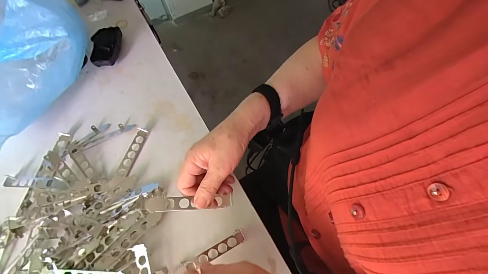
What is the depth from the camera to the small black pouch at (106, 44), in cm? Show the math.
Edge pixels: (109, 26), (109, 65)
Physical span across the view ≈ 8.9 cm
Span in the image = 65 - 26 = 39 px
Focal length ≈ 230 px
Depth = focal length · physical span / span in the image = 230 · 8.9 / 39 = 52.5 cm
